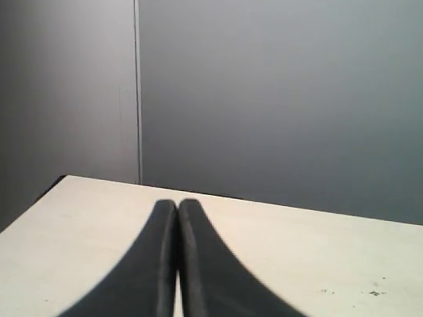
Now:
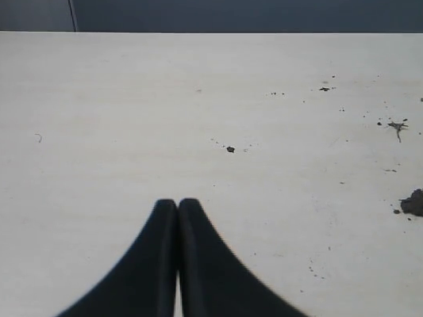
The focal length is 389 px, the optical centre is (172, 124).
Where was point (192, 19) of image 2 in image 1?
[246, 175]
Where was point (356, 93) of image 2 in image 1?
[406, 304]
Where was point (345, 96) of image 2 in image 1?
[395, 305]
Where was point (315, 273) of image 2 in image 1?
out of view
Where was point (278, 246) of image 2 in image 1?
out of view
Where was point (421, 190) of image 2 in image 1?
out of view
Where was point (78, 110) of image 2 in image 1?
hidden
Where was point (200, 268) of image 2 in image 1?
on the gripper
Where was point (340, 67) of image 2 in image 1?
[390, 266]
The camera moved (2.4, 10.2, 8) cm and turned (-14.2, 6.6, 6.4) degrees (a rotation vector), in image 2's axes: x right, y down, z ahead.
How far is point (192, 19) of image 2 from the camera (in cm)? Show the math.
Same point in image 1: (246, 175)
Lens distortion: small
With the camera's turn undone = (246, 175) rotated by (14.2, -6.6, -6.4) degrees = (200, 72)
Shift in y = 72 − 19 = 53 px
Pixels from centre = 72 − 124 = -52 px
Depth = (focal length × move down − pixels from centre × move ahead) / shift = (389 × 10.2 − (-52) × 8) / 53 = (3967.8 − (-416)) / 53 = 4383.8 / 53 = 82.7 cm
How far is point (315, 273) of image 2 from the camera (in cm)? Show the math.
Same point in image 1: out of view, so can't triangulate
Depth by eye ≈ 28.6 cm
